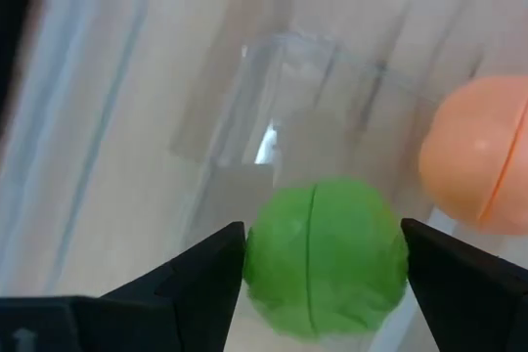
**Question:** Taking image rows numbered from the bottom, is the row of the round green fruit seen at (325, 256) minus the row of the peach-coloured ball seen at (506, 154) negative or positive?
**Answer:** negative

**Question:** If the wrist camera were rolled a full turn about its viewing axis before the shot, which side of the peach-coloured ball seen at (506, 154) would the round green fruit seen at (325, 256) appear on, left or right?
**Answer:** left

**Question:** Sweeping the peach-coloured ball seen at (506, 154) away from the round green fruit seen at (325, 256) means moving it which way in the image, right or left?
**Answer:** right

